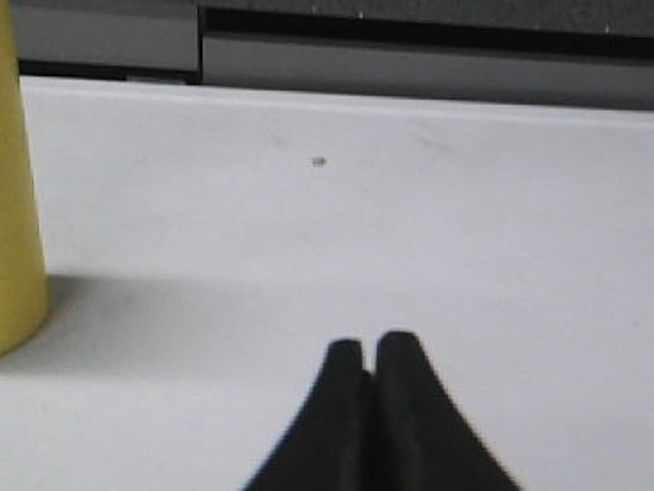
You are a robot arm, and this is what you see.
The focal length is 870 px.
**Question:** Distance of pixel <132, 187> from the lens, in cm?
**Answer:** It's 47.7 cm away.

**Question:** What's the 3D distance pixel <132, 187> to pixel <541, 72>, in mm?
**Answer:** 282 mm or so.

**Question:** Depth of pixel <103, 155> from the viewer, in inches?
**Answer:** Roughly 19.8 in.

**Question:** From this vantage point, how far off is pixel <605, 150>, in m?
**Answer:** It's 0.537 m away.

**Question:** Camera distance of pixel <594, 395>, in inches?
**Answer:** Estimated at 14.1 in.

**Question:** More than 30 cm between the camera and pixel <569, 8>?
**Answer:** Yes

